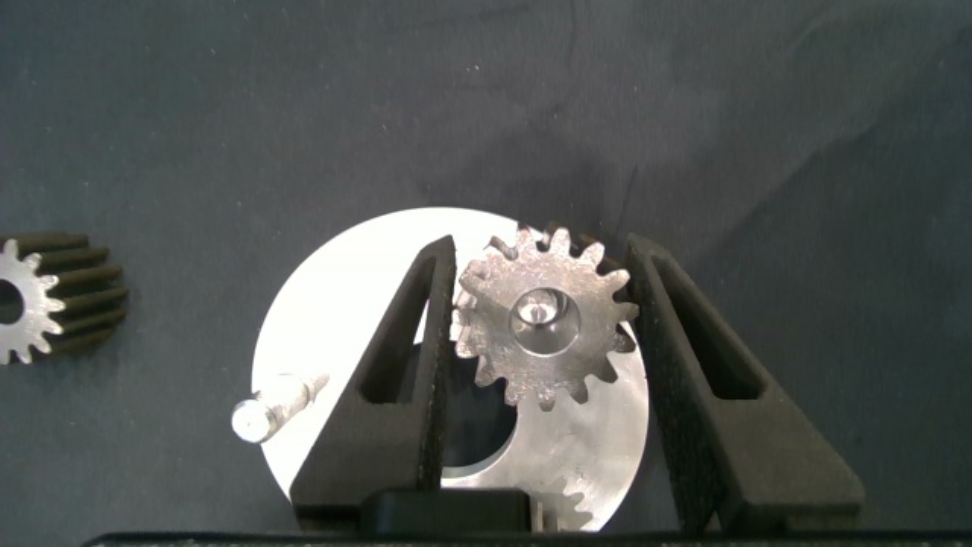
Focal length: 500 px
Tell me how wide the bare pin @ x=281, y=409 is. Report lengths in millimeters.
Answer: 14mm
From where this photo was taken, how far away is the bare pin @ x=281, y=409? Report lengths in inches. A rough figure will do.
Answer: 6in
